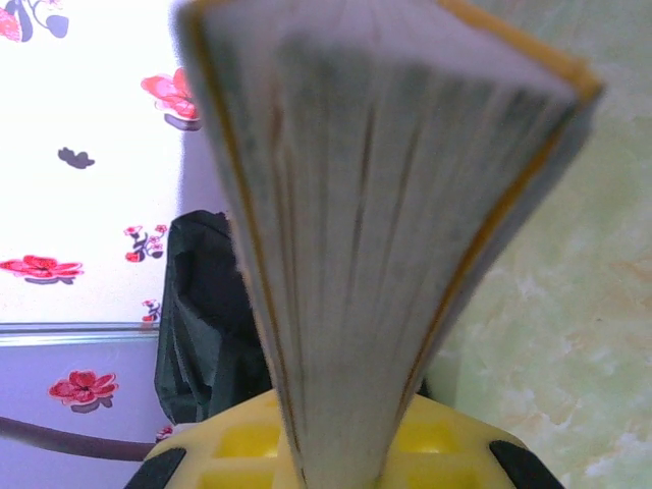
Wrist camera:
the spot at pixel [107, 389]-the spot at pixel [491, 366] closer to camera ... spot at pixel [491, 366]
depth of the spot at pixel [437, 403] (mm) ... 77
range to the spot at pixel [187, 322] (mm) ... 428
the spot at pixel [561, 233] range from camera (mm) ... 235
farther-by the spot at pixel [143, 382] vs the spot at pixel [605, 424] (mm) ... 650
distance between the spot at pixel [187, 322] and the spot at pixel [143, 382] (mm) ... 543
